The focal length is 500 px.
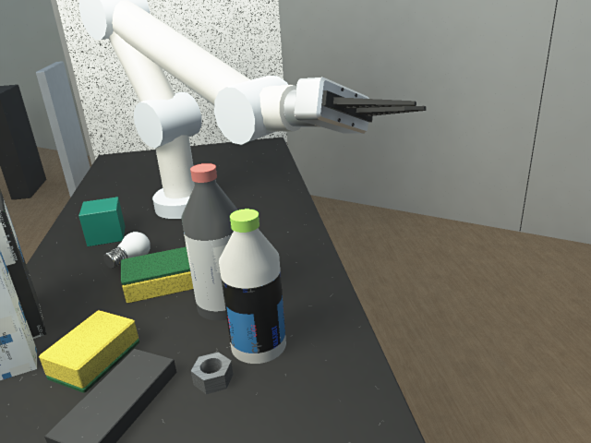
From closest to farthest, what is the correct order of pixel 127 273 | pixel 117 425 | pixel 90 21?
pixel 117 425, pixel 127 273, pixel 90 21

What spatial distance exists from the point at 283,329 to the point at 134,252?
322 mm

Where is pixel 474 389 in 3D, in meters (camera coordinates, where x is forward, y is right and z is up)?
(1.728, 0.622, -0.586)

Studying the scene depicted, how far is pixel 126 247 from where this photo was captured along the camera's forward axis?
774mm

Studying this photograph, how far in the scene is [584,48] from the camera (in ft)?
7.35

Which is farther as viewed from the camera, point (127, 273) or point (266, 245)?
point (127, 273)

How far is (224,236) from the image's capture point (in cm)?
60.1

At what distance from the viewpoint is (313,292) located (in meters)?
0.69

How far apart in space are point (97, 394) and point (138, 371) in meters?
0.05

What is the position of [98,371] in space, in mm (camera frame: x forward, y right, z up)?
(557, -221, -168)

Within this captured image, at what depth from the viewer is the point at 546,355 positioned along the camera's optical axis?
1.86 m

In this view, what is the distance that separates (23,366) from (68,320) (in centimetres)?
9.9

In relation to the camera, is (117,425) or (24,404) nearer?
(117,425)

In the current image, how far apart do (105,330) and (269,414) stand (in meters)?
0.22

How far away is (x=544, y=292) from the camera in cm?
221.8

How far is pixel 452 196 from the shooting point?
2.85 m

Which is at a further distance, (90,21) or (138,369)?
(90,21)

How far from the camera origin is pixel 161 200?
0.93 metres

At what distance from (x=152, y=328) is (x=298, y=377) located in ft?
0.70

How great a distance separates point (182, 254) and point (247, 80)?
0.27m

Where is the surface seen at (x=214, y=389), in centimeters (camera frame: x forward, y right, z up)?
(53.4, -8.7, -18.1)

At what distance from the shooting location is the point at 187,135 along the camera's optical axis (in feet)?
2.98

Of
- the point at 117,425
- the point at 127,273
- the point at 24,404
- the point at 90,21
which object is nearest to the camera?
the point at 117,425
